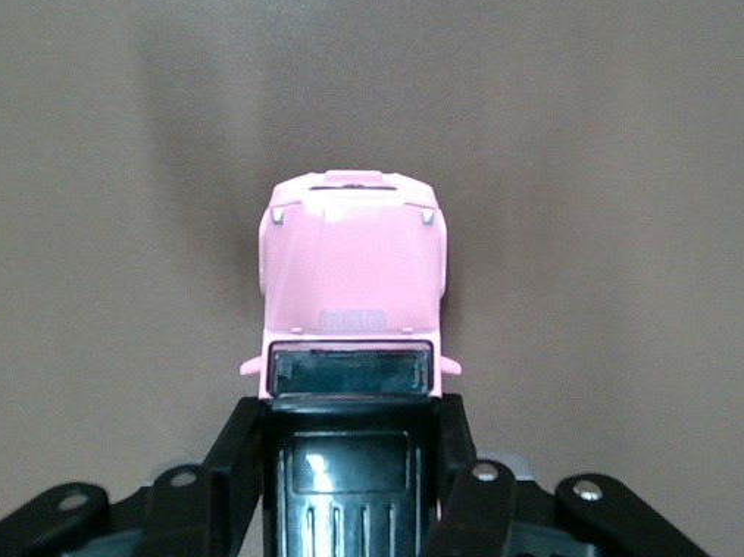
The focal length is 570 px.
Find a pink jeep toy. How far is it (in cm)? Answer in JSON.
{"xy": [350, 240], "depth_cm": 14.5}
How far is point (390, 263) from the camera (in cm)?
14.6
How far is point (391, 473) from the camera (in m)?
0.137
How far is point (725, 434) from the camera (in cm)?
18.7
